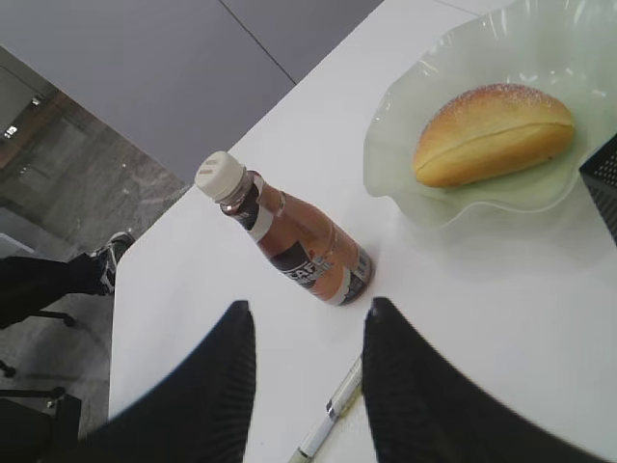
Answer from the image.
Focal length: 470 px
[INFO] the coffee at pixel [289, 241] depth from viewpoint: 34.6 cm
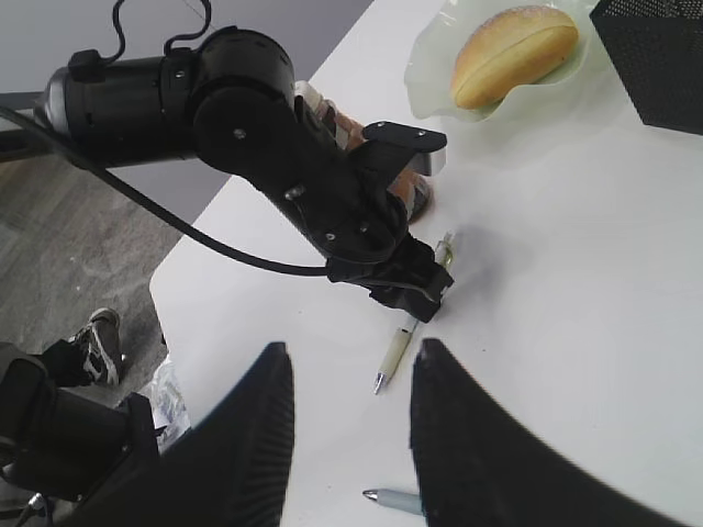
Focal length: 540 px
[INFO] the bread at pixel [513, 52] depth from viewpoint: 45.9 cm
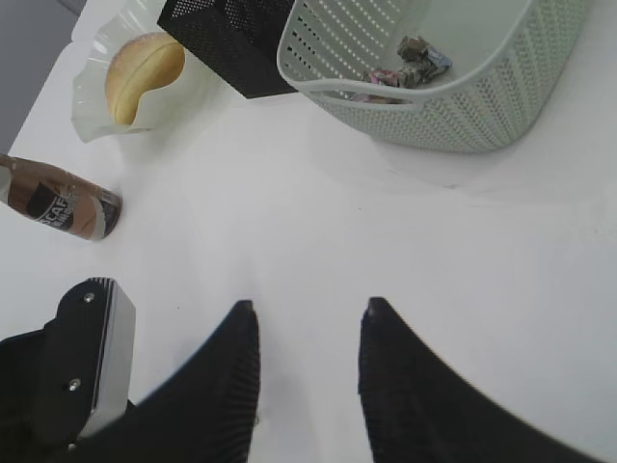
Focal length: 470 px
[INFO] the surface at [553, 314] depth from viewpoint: 23.8 cm
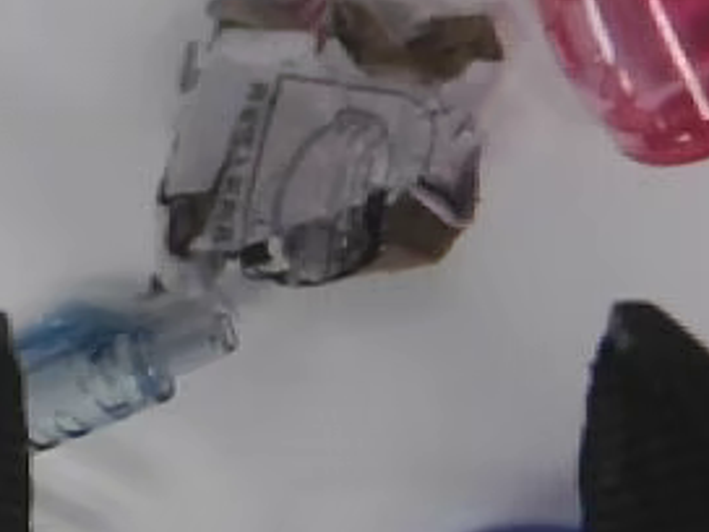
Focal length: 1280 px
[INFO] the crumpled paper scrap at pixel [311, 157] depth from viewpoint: 14.0 cm
